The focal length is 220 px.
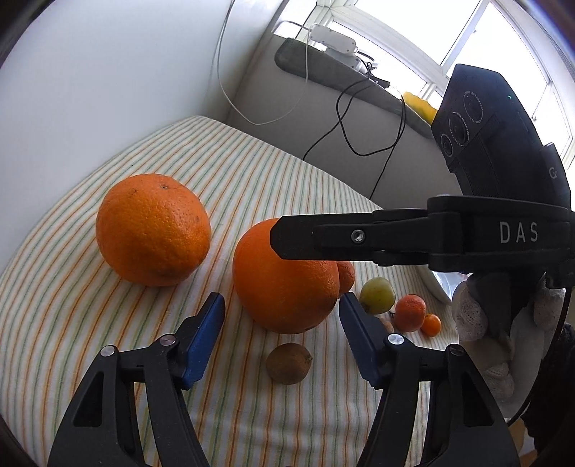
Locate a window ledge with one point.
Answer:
(323, 68)

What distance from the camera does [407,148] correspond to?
0.456 meters

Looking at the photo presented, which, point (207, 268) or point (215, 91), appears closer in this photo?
point (207, 268)

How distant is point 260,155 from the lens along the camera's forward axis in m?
0.289

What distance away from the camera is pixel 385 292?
17.7cm

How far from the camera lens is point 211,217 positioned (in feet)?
0.593

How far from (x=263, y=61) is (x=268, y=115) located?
0.137 metres

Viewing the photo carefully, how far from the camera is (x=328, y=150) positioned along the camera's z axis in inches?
19.73

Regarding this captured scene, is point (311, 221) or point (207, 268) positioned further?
point (207, 268)

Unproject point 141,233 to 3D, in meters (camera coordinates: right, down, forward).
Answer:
(-0.067, -0.002, 0.089)

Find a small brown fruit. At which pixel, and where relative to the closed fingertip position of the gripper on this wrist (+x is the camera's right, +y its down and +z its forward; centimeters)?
(288, 363), offset (0.3, 3.5, -2.2)

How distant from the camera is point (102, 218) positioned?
86 millimetres

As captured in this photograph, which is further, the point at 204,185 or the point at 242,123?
the point at 242,123

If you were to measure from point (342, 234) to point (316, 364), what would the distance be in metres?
0.103

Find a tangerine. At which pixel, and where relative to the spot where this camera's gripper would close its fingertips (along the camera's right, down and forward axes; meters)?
[410, 311], offset (0.120, 0.035, 0.044)

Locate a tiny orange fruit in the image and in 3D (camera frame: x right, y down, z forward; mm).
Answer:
[430, 324], at (166, 97, 194)

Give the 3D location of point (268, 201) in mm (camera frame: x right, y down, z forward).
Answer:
(-15, -38, 229)

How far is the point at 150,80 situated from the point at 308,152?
1.352ft

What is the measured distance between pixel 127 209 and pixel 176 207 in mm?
27

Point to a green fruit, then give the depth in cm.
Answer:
(376, 295), 17.7 cm

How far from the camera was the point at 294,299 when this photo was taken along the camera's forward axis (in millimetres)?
106

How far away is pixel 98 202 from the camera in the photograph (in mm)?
133
